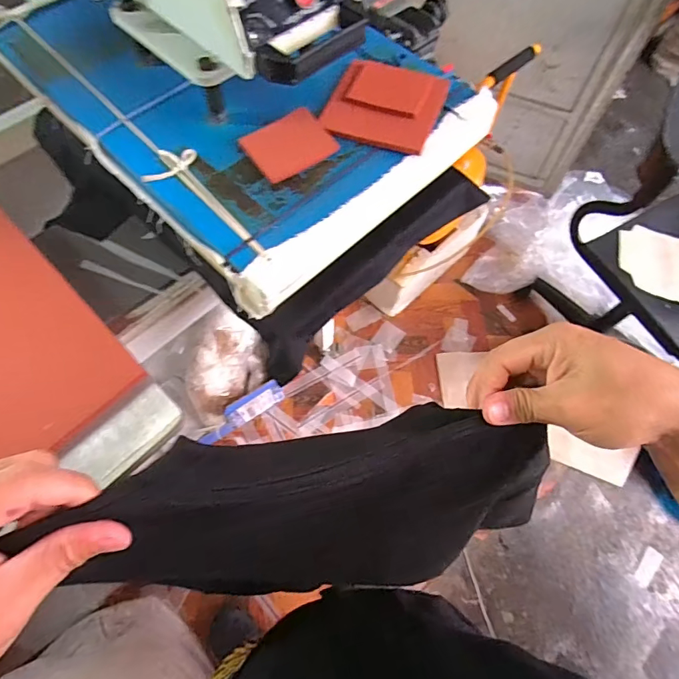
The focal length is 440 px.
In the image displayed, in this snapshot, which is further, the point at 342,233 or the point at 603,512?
the point at 603,512

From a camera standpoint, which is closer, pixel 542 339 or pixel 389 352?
pixel 542 339

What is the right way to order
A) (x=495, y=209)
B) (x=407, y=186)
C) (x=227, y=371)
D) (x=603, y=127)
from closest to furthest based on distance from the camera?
(x=407, y=186), (x=227, y=371), (x=495, y=209), (x=603, y=127)

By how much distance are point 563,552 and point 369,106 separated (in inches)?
50.71

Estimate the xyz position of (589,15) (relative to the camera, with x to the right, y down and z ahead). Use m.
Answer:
(0.676, -0.876, 1.202)

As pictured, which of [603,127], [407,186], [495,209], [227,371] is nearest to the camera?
[407,186]

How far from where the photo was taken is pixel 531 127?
1.500m

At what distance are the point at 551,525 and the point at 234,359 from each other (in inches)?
40.16

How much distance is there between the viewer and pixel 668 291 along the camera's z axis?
1.039 meters

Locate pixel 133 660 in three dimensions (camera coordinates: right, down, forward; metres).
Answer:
(-0.395, 0.615, 0.850)

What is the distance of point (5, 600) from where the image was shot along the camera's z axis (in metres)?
0.197

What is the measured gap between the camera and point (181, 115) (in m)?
0.556

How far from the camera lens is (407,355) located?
1.470 metres

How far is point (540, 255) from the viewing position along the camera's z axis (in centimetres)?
147.1

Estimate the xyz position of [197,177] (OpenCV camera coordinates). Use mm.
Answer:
(-162, -186, 508)

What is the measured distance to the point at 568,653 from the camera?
115.3 cm

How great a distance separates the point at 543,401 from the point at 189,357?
992 millimetres

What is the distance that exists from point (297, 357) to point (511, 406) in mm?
350

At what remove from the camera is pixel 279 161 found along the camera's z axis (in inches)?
19.95

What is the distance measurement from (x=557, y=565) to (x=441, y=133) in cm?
123.4

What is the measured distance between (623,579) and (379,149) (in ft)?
4.480

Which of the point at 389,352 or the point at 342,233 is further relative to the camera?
the point at 389,352

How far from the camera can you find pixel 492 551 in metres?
1.258
